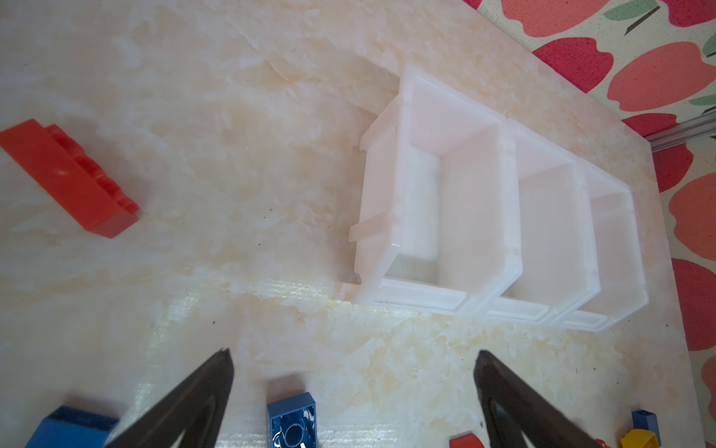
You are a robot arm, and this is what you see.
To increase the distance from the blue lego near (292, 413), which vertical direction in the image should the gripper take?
up
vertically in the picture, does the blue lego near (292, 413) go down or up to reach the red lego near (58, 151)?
up
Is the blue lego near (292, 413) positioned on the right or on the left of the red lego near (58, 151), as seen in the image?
right
